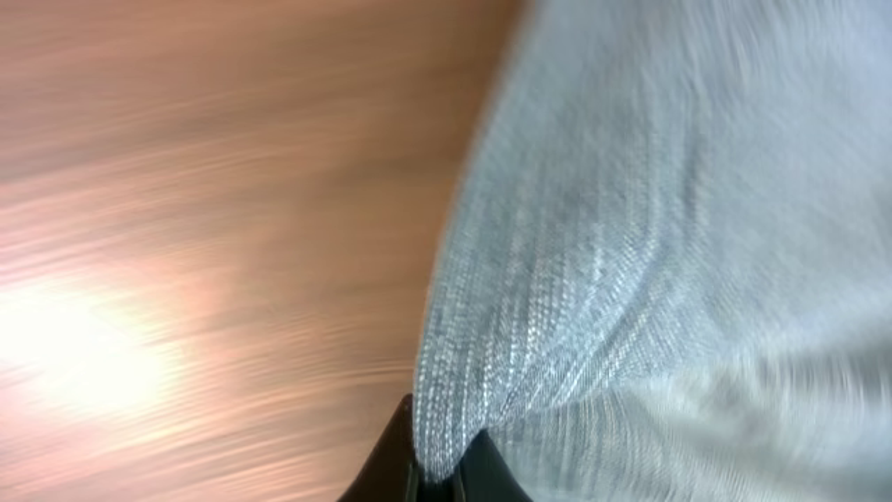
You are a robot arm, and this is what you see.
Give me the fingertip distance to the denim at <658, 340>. Roughly 18cm.
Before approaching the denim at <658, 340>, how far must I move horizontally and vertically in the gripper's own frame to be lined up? Right 11cm; down 7cm.
